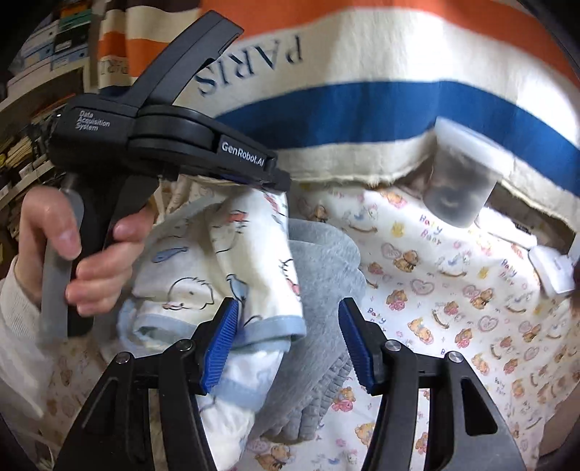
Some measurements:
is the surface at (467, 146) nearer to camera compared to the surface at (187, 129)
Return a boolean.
False
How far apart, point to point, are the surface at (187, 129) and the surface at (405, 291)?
28.9 cm or so.
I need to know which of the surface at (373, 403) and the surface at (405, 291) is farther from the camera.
Probably the surface at (405, 291).
